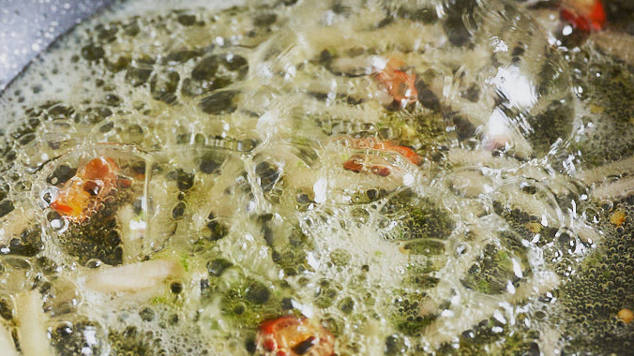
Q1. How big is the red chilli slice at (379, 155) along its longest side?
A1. Looks like 1.5 centimeters.

